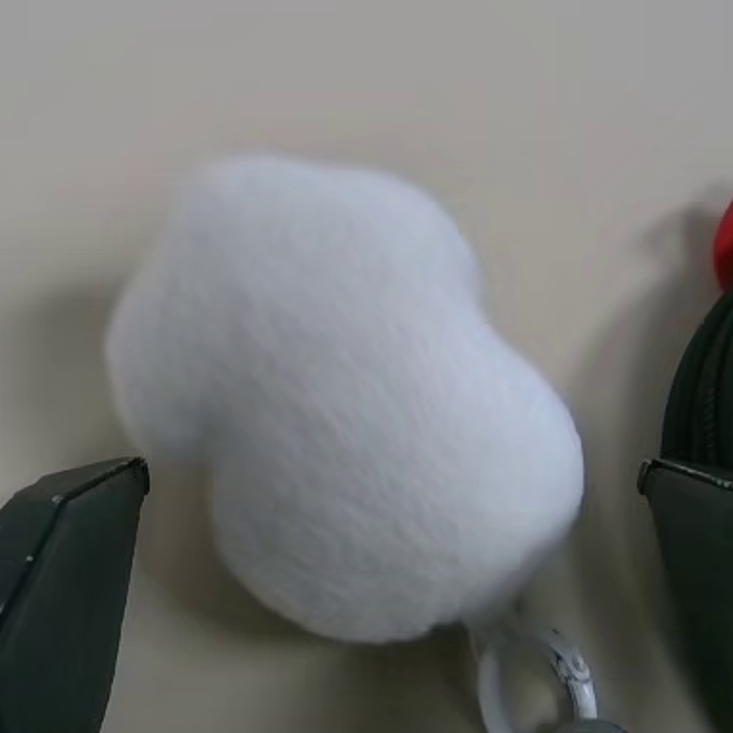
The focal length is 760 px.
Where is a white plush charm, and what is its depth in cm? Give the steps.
Pixel: (304, 348)
Edge pixels: (186, 191), (502, 606)
Size in pixels = √((502 - 186)² + (606 - 191)²) = 522 px
Actual size ≈ 6.5 cm
Depth = focal length × actual size / size in pixels = 760 × 6.5 / 522 = 9.5 cm
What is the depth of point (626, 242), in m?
0.141
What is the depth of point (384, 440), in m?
0.084
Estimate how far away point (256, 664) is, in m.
0.103
